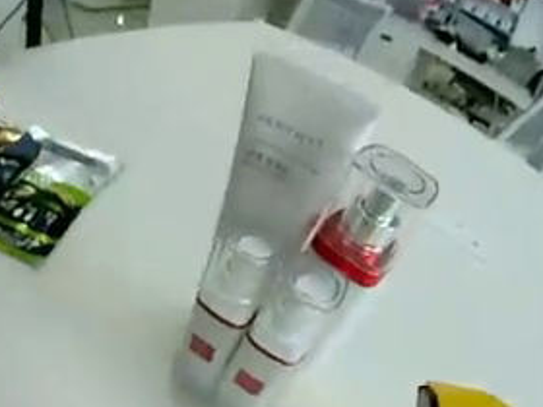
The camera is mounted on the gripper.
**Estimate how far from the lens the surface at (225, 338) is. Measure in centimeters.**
19 cm or so.

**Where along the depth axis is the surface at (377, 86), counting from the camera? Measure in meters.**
Roughly 0.91 m.

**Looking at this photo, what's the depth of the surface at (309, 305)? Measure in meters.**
That's 0.16 m.

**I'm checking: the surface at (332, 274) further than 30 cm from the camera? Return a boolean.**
false

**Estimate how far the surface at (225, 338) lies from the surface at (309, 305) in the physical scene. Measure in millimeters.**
That's roughly 52 mm.

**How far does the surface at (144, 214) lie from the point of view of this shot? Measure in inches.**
About 13 in from the camera.

